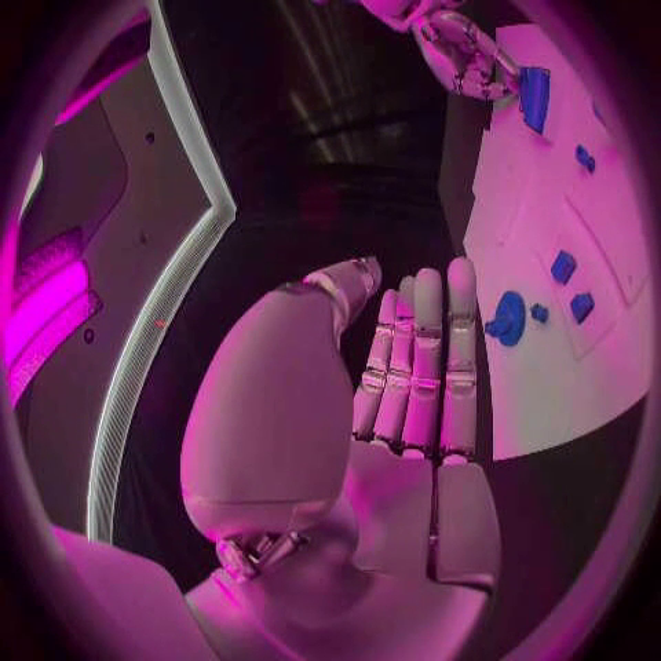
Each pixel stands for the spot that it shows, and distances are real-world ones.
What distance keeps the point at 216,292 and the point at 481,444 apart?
4.590 feet

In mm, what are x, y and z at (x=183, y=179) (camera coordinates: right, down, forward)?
(-1262, -1024, 1084)

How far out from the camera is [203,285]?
1.187 m

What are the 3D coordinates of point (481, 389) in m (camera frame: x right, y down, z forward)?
(0.277, 0.088, 0.272)

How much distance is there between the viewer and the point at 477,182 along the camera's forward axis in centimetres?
25.7

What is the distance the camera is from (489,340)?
0.798ft

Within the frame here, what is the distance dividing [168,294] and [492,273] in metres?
1.743

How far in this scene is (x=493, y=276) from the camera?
0.233 metres

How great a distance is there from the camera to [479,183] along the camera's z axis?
0.812 feet

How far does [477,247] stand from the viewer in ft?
0.948

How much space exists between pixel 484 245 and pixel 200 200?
6.306ft

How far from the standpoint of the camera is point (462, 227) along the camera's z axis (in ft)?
1.196

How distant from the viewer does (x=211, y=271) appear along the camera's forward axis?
122.9cm

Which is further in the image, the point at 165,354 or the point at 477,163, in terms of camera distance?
the point at 165,354

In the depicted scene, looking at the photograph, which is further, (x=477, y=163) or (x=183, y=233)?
(x=183, y=233)

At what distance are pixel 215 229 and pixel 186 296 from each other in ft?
1.794

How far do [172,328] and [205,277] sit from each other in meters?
0.407

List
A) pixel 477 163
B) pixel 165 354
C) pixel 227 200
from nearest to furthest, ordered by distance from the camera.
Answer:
pixel 477 163, pixel 165 354, pixel 227 200

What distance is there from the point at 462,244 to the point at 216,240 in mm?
1741

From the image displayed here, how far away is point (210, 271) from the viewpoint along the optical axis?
4.051 feet

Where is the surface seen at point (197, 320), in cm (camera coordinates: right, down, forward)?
(-90.2, -5.2, 105.6)

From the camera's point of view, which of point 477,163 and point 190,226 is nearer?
point 477,163

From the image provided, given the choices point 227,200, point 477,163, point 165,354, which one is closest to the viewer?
point 477,163
